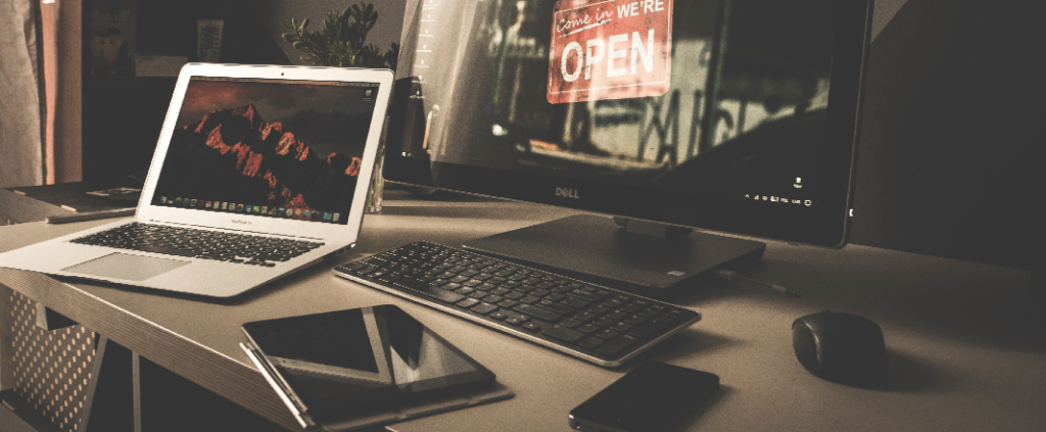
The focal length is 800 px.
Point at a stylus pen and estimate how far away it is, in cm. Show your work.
Pixel: (90, 216)
Edges: (47, 221), (135, 209)
Size in the image = sqrt((135 - 47)**2 + (221 - 209)**2) = 89 px
Actual size ~ 12.8 cm
Depth = focal length * actual size / size in the image = 800 * 12.8 / 89 = 115.1 cm
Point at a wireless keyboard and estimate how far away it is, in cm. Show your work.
Pixel: (522, 301)
Edges: (334, 270), (692, 323)
Size in the image = sqrt((692 - 334)**2 + (323 - 270)**2) = 362 px
Actual size ~ 35.0 cm
Depth = focal length * actual size / size in the image = 800 * 35.0 / 362 = 77.3 cm
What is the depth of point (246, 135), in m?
1.163
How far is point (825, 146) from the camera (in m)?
0.825
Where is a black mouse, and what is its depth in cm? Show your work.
Pixel: (841, 348)
Edges: (792, 328), (885, 368)
Size in the image = sqrt((885 - 792)**2 + (368 - 328)**2) = 101 px
Actual size ~ 8.3 cm
Depth = focal length * actual size / size in the image = 800 * 8.3 / 101 = 65.7 cm
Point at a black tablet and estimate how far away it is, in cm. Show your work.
Pixel: (360, 360)
Edges: (251, 347), (491, 373)
Size in the image = sqrt((491 - 251)**2 + (373 - 347)**2) = 241 px
Actual size ~ 19.6 cm
Depth = focal length * actual size / size in the image = 800 * 19.6 / 241 = 65.1 cm
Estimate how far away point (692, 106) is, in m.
0.922
